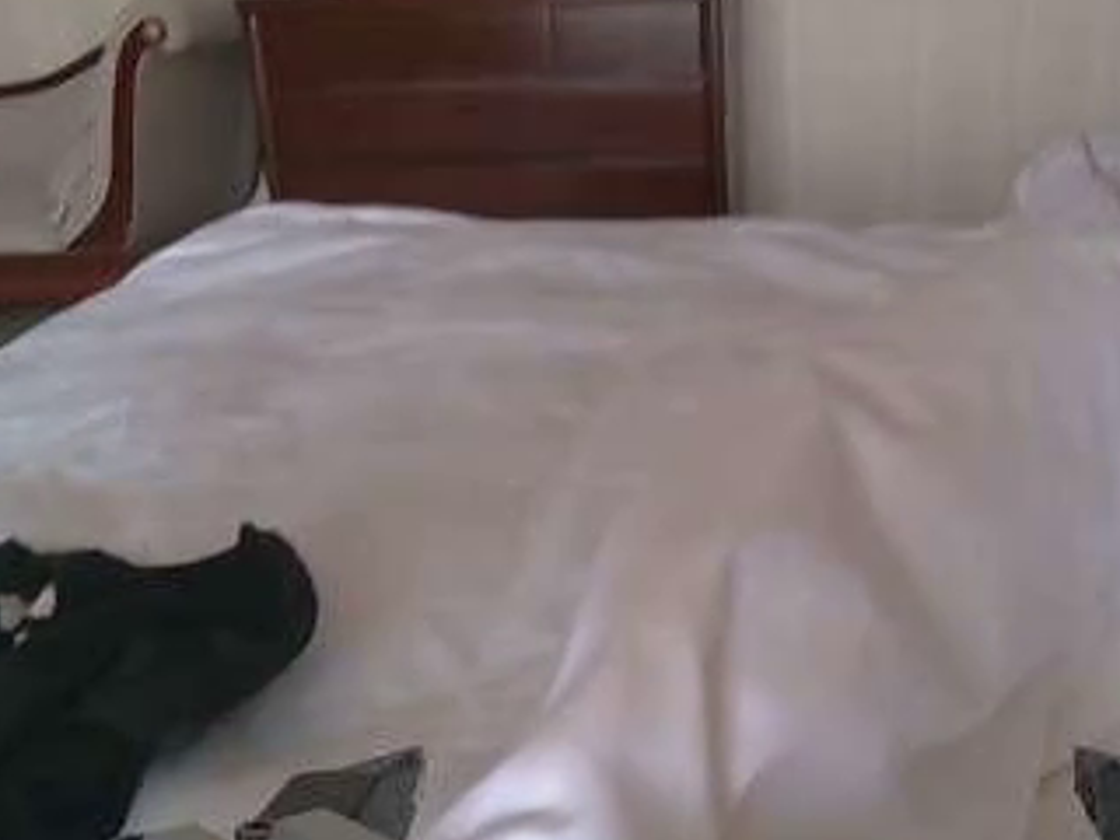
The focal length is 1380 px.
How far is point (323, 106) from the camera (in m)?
3.304
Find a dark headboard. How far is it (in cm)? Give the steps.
Position in the image: (498, 92)
Opposite edges: (257, 91), (722, 91)
Apparent span = 722 − 257 = 465 px
Physical span ≈ 112.9 cm
Depth = focal length × physical span ÷ apparent span = 1380 × 112.9 ÷ 465 = 335.1 cm
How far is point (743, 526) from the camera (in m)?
0.314
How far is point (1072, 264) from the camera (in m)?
0.504
